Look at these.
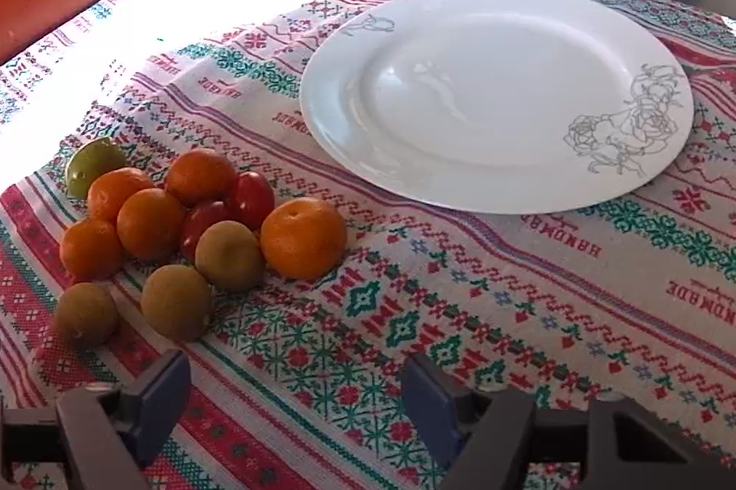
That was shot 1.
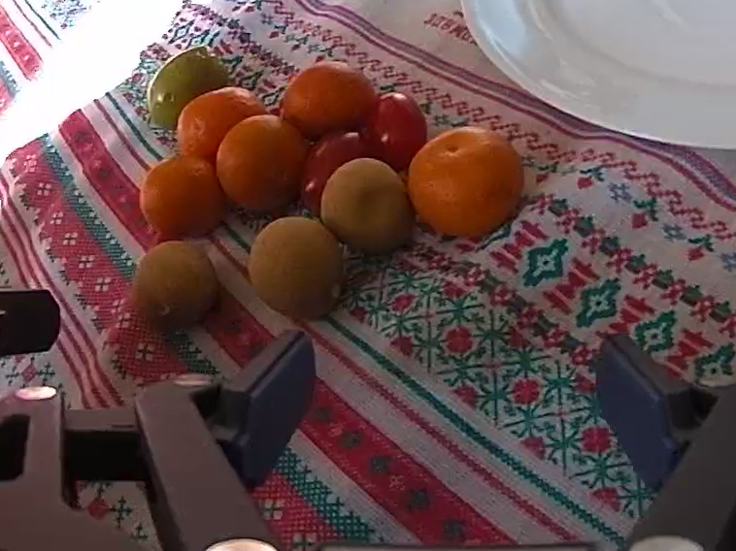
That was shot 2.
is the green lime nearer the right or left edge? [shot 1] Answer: Left
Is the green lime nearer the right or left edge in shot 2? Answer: Left
